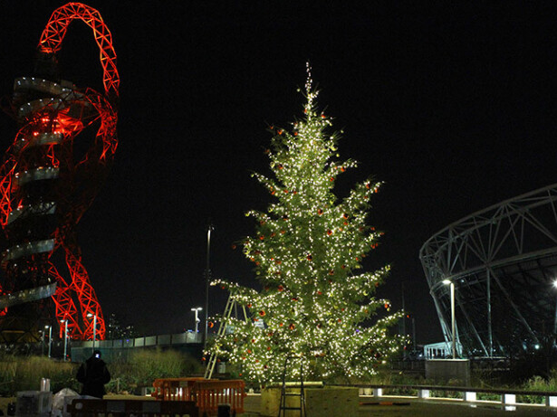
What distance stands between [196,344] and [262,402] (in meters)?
34.5

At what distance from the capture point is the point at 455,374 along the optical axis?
26177mm

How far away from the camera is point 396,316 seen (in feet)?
60.3

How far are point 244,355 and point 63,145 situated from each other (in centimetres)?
4221

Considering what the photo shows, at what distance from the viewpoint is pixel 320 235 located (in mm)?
18262

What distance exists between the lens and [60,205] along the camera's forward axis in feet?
182

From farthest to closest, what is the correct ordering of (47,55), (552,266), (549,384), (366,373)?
(47,55)
(552,266)
(549,384)
(366,373)

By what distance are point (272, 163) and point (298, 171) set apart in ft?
2.85

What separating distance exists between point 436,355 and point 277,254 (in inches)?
2093

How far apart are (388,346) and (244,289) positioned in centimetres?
391

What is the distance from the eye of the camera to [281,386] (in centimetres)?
1736

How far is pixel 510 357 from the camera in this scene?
28330mm

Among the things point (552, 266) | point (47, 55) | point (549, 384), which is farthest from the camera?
point (47, 55)

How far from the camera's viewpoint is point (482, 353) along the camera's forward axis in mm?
53942

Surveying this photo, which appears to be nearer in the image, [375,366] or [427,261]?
[375,366]

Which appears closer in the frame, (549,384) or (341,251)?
(341,251)

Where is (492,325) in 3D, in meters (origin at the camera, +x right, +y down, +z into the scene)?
(13.52, 7.39, 46.36)

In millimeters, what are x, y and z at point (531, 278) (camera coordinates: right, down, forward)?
(16950, 4679, 49212)

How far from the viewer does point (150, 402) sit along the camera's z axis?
461 inches

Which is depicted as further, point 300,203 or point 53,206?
point 53,206

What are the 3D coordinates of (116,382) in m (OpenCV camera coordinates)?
(-6.11, 6.55, 27.48)

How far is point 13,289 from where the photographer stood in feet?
178

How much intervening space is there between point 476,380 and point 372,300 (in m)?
9.05
